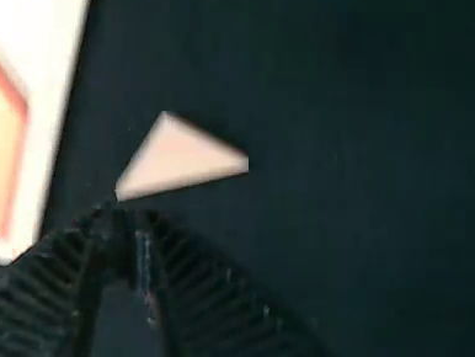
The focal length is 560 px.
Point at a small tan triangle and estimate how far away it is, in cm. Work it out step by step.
Position in the image: (176, 156)
Edge pixels: (168, 113), (184, 186)
Apparent size = sqrt((184 - 168)^2 + (186 - 113)^2) = 75 px
Actual size ≈ 2.8 cm
Distance from the camera = focal length * actual size / apparent size = 560 * 2.8 / 75 = 20.9 cm
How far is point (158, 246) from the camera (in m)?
0.11
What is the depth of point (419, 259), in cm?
21.9
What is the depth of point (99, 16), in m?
0.19
